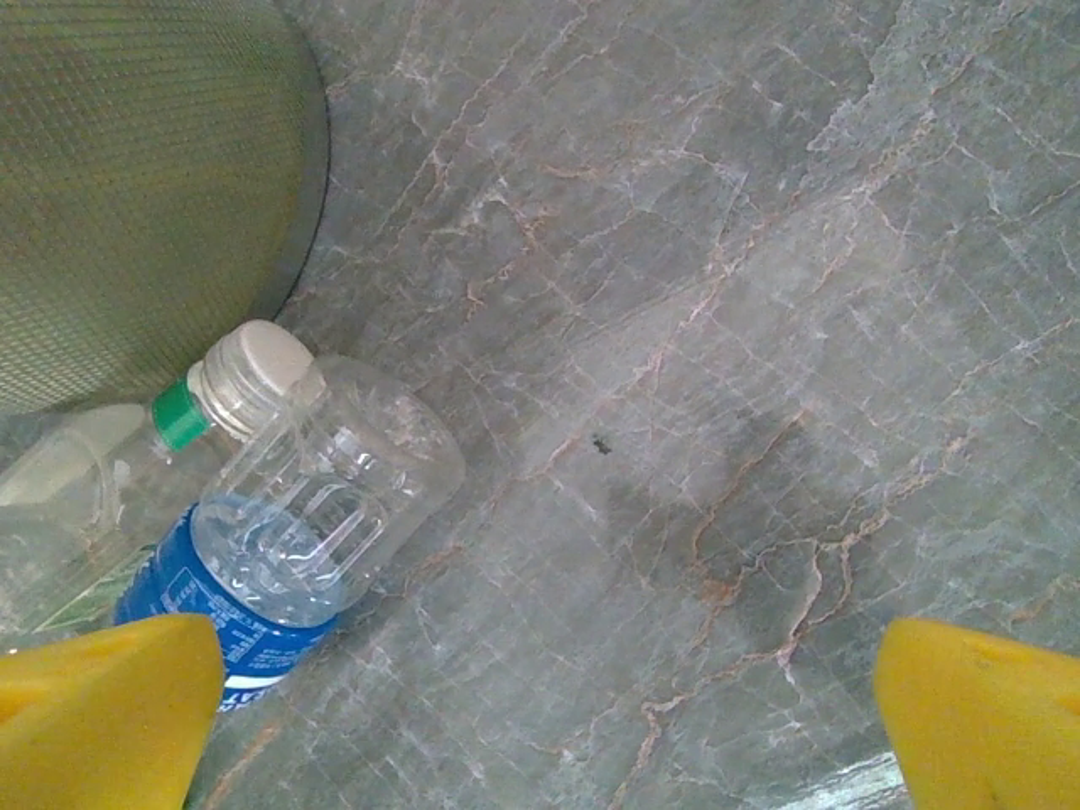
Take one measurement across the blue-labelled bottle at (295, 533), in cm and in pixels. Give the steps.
Actual size ≈ 6.1 cm
Edge pixels: (223, 471), (364, 593)
Size in the image = sqrt((364 - 223)^2 + (593 - 471)^2) = 186 px
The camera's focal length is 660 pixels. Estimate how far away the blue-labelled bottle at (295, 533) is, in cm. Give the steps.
Depth = focal length * actual size / size in the image = 660 * 6.1 / 186 = 21.6 cm
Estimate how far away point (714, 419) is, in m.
0.221
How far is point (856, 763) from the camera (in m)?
0.201
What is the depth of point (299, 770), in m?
0.261
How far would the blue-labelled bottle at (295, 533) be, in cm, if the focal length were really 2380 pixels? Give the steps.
Depth = focal length * actual size / size in the image = 2380 * 6.1 / 186 = 78.1 cm
